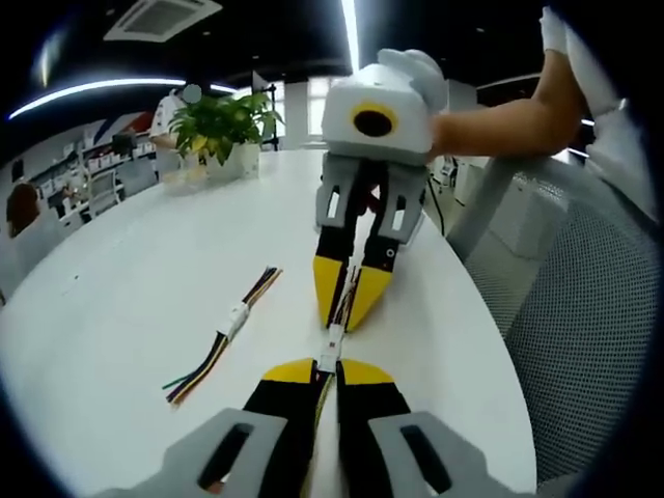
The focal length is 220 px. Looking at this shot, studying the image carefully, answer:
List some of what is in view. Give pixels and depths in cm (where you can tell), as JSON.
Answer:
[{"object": "potted plant", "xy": [219, 127], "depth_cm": 52.2}, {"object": "white connector", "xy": [329, 351], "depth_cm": 13.2}, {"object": "white table", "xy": [125, 312]}]

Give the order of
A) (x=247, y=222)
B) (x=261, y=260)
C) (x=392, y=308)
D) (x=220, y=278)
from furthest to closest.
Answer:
(x=247, y=222) > (x=261, y=260) > (x=220, y=278) > (x=392, y=308)

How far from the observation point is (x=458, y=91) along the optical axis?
300.8 centimetres

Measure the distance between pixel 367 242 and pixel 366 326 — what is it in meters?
0.07

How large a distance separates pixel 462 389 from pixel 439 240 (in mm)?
229

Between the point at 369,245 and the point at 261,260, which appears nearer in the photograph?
the point at 369,245

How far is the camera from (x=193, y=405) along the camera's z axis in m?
0.10

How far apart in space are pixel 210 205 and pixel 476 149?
1.677 feet

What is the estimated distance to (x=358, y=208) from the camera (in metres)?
0.18

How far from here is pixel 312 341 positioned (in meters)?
0.15

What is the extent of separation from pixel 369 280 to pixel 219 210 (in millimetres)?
373

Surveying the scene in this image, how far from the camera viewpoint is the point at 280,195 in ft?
1.53

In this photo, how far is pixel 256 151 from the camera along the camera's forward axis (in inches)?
25.29

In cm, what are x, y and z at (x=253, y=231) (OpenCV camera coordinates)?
(-11.2, -3.6, 30.5)

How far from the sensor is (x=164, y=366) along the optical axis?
114 millimetres

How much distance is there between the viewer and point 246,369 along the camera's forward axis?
0.13 metres

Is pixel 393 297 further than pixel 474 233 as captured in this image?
No

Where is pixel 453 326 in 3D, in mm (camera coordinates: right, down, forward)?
(104, 58, 157)
